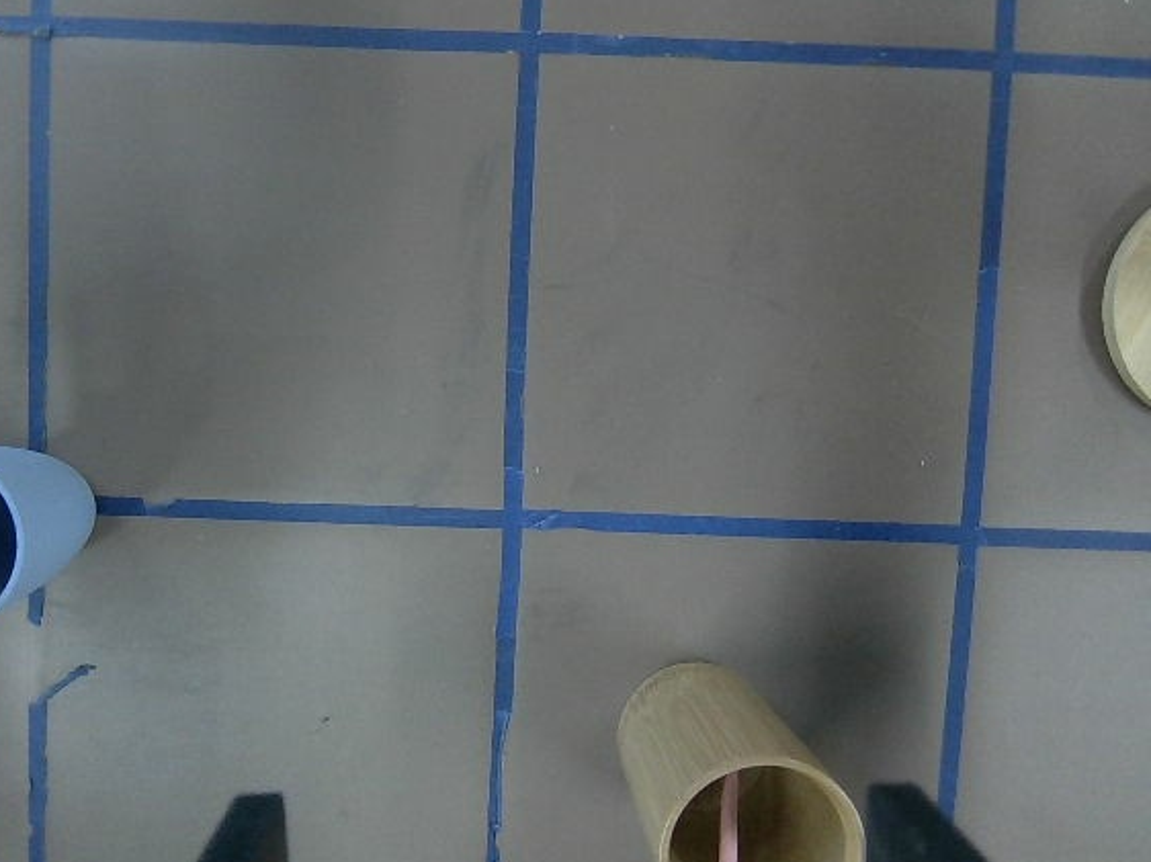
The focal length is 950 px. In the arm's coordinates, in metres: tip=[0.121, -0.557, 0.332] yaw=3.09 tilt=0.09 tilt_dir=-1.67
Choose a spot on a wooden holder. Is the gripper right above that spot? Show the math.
Wooden holder: pixel (693, 727)
Going straight down, the gripper lands at: (523, 564)
Offset right in the image ≈ 0.070 m
Offset up in the image ≈ -0.063 m
Image right, in the arm's axes = (cos(yaw), sin(yaw)) = (cos(3.09), sin(3.09)) = (-0.999, 0.052)
Image up, in the arm's axes = (-sin(yaw), cos(yaw)) = (-0.052, -0.999)
Move = offset right × image right + offset up × image up = 0.070 × (-0.999, 0.052) + (-0.063) × (-0.052, -0.999) = (-0.067, 0.067) m
Target = tip + move = (0.121, -0.557) + (-0.067, 0.067) = (0.054, -0.490) m
Distance to move = √((-0.067)² + 0.067²) = 0.095 m
Lined up (within 0.02 m)? 0.095 ≥ 0.02, so no
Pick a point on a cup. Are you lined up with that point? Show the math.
Cup: pixel (15, 508)
Going straight down, the gripper lands at: (523, 564)
Offset right in the image ≈ -0.207 m
Offset up in the image ≈ 0.041 m
Image right, in the arm's axes = (cos(yaw), sin(yaw)) = (cos(3.09), sin(3.09)) = (-0.999, 0.052)
Image up, in the arm's axes = (-sin(yaw), cos(yaw)) = (-0.052, -0.999)
Move = offset right × image right + offset up × image up = -0.207 × (-0.999, 0.052) + 0.041 × (-0.052, -0.999) = (0.205, -0.052) m
Target = tip + move = (0.121, -0.557) + (0.205, -0.052) = (0.326, -0.609) m
Distance to move = √(0.205² + (-0.052)²) = 0.211 m
Lined up (within 0.02 m)? 0.211 ≥ 0.02, so no
